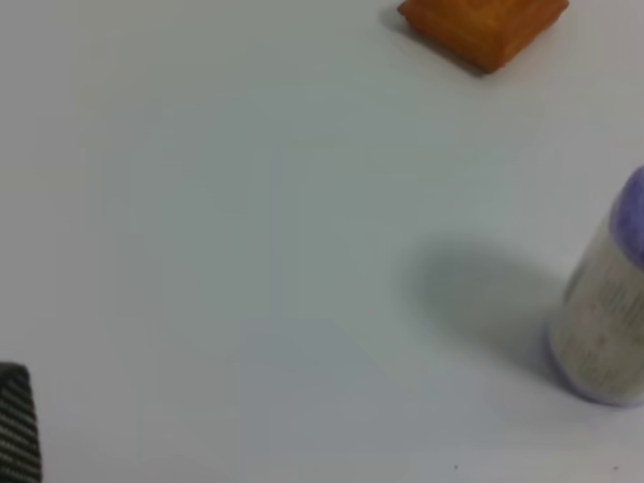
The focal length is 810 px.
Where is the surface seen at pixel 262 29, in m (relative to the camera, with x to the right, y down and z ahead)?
(-0.041, -0.147, 0.558)

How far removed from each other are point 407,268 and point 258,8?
246 millimetres

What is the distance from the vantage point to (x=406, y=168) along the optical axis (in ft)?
1.567

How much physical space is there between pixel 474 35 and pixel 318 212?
0.555ft

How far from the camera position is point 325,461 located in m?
0.367

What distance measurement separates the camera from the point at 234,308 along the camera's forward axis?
41.6 centimetres

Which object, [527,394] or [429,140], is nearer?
[527,394]

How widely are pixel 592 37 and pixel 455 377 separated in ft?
0.953

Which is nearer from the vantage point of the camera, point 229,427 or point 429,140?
point 229,427

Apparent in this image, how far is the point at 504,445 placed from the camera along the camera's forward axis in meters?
0.371

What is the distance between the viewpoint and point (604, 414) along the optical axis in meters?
0.381

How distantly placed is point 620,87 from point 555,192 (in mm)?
109

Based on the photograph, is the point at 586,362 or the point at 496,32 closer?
the point at 586,362

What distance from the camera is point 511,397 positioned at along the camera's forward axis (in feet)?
1.267

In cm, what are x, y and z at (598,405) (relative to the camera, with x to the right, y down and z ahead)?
(12.9, 7.6, 38.4)

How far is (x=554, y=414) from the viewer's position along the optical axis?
15.00 inches

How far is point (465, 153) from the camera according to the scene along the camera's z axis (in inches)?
19.13

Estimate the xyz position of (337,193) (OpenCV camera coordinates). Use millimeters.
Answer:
(9, -28, 464)

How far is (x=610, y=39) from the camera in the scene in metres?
0.555

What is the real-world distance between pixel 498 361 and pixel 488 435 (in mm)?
40

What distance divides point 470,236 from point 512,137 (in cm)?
8.5
